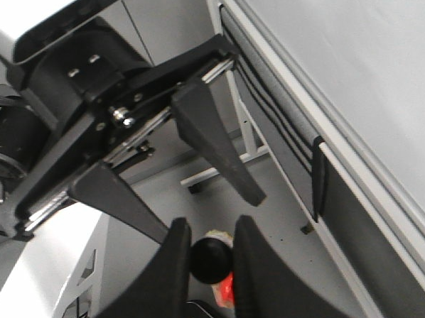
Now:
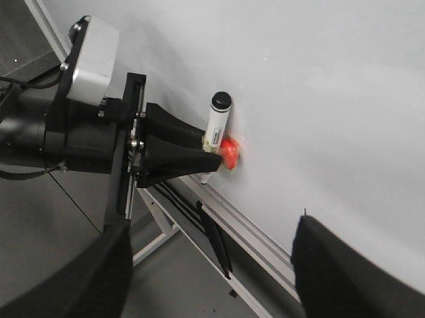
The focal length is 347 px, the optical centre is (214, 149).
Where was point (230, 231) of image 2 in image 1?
[353, 183]
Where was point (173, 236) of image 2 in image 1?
[258, 157]
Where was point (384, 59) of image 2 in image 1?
out of view
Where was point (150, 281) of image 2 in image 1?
[226, 193]
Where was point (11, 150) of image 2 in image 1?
moved
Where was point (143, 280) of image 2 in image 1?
[220, 190]
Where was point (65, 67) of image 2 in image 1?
moved
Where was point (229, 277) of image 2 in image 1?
[319, 221]
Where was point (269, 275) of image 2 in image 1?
[383, 243]
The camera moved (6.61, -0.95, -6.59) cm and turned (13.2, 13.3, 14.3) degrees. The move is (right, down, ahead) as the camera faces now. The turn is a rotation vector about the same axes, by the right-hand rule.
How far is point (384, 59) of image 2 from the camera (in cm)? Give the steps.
Match in image 1: out of view, so can't triangulate
Depth ≈ 15.1 cm
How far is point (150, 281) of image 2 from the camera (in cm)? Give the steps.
Match in image 1: (226, 193)
Lens distortion: small
With the camera's turn undone = (226, 193) rotated by (-13.2, -13.3, -14.3) degrees = (165, 285)
Shift in x = 165 − 150 = 15 px
Pixels from centre = 165 − 214 = -49 px
Depth = (focal length × move right − pixels from centre × move ahead) / shift = (347 × 6.61 − (-49) × (-6.59)) / 15 = (2293.67 − 322.91) / 15 = 1970.76 / 15 = 131.4 cm
